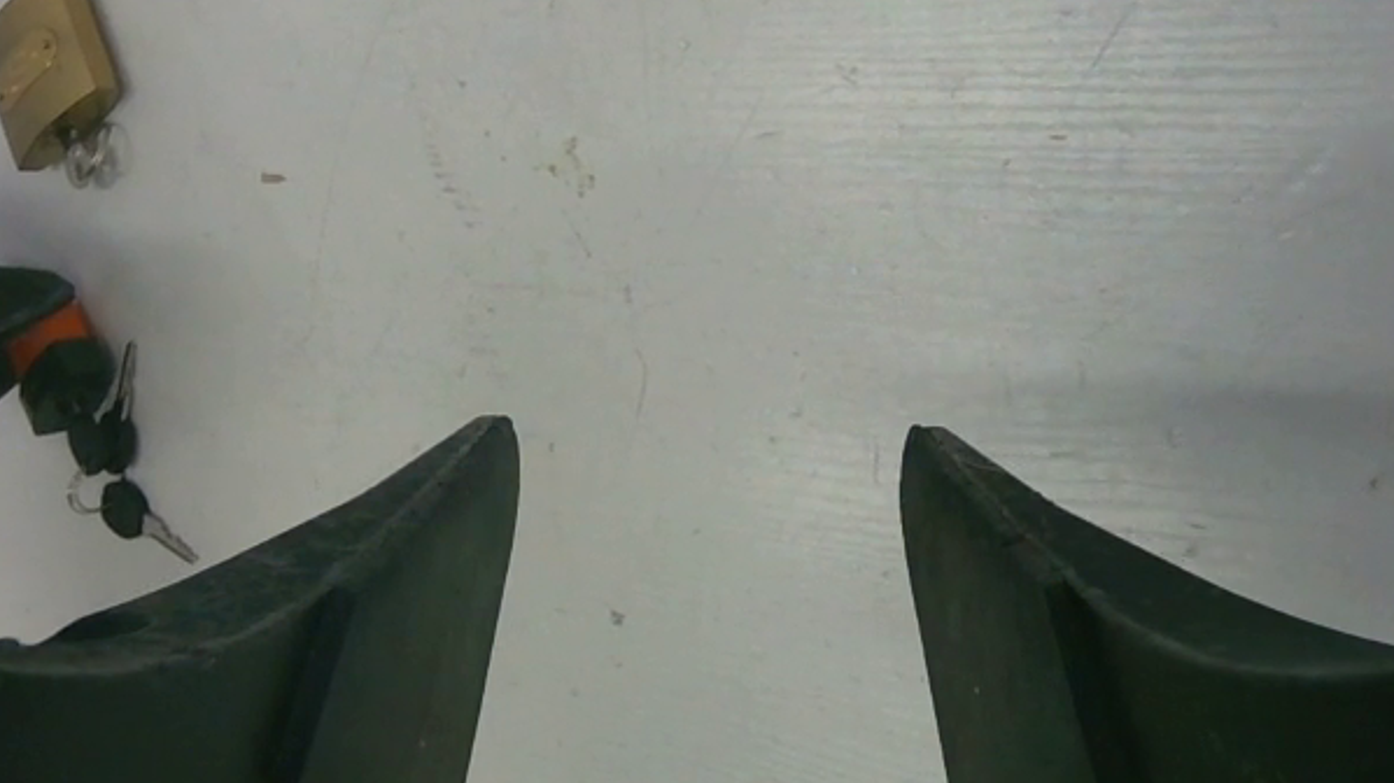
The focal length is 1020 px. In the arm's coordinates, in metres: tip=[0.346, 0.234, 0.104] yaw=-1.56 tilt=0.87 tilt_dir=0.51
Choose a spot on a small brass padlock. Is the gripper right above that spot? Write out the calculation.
Small brass padlock: pixel (45, 52)
Spot straight below the gripper: (924, 344)
Gap right in the picture ≈ -0.326 m
Gap up in the picture ≈ 0.084 m
Picture right, in the arm's axes = (cos(yaw), sin(yaw)) = (cos(-1.56), sin(-1.56)) = (0.011, -1.000)
Picture up, in the arm's axes = (-sin(yaw), cos(yaw)) = (1.000, 0.011)
Move = gap right × picture right + gap up × picture up = -0.326 × (0.011, -1.000) + 0.084 × (1.000, 0.011) = (0.080, 0.327) m
New position = tip + move = (0.346, 0.234) + (0.080, 0.327) = (0.426, 0.561) m
Distance to move = √(0.080² + 0.327²) = 0.337 m
Lined up (within 0.02 m)? 0.337 ≥ 0.02, so no
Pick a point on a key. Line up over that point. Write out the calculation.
Key: pixel (134, 523)
Spot straight below the gripper: (924, 344)
Gap right in the picture ≈ -0.320 m
Gap up in the picture ≈ -0.099 m
Picture right, in the arm's axes = (cos(yaw), sin(yaw)) = (cos(-1.56), sin(-1.56)) = (0.011, -1.000)
Picture up, in the arm's axes = (-sin(yaw), cos(yaw)) = (1.000, 0.011)
Move = gap right × picture right + gap up × picture up = -0.320 × (0.011, -1.000) + (-0.099) × (1.000, 0.011) = (-0.103, 0.319) m
New position = tip + move = (0.346, 0.234) + (-0.103, 0.319) = (0.243, 0.553) m
Distance to move = √((-0.103)² + 0.319²) = 0.335 m
Lined up before moving (within 0.02 m)? 0.335 ≥ 0.02, so no
